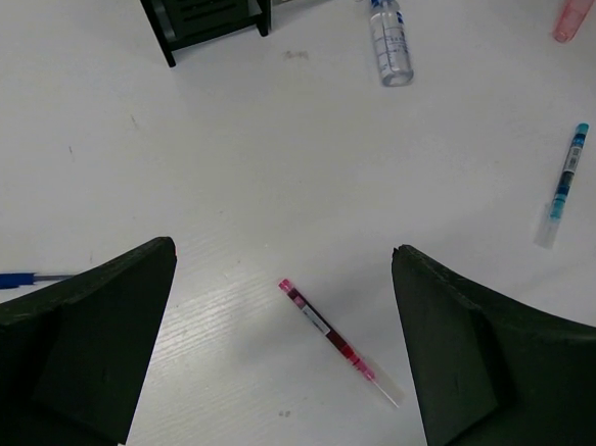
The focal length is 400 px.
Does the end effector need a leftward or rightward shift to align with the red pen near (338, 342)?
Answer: Right.
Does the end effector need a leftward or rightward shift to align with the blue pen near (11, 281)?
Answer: Left.
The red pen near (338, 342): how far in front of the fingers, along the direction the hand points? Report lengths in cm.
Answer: Roughly 4.4 centimetres.
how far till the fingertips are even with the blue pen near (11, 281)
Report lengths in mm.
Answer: Roughly 80 millimetres.
